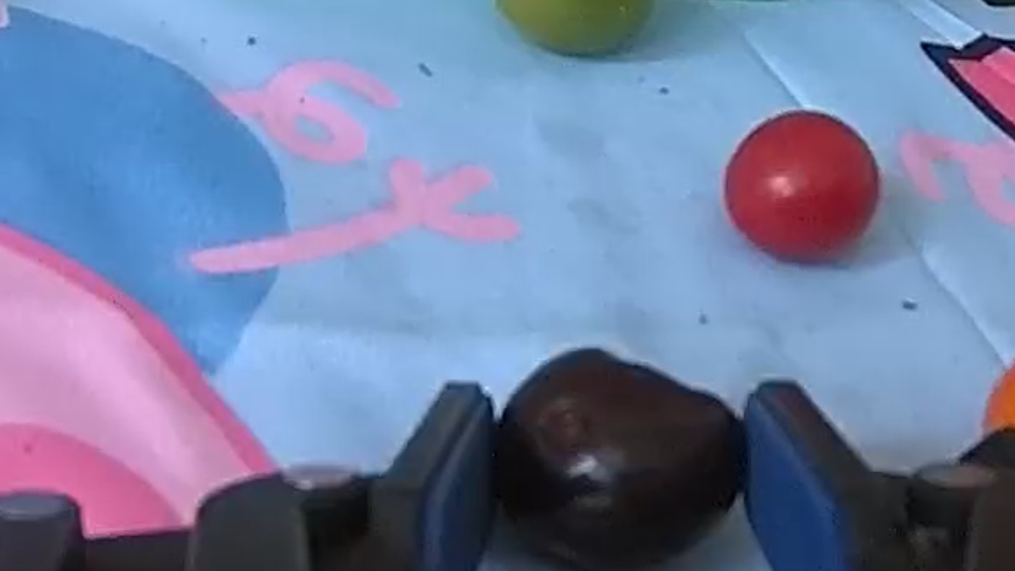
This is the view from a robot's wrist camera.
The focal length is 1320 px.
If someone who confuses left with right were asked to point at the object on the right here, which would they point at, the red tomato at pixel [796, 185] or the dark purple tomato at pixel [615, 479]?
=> The dark purple tomato
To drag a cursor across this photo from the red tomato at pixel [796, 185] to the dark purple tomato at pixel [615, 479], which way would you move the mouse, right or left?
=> Left
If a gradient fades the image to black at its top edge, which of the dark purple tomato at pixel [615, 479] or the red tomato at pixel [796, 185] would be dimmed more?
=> The red tomato
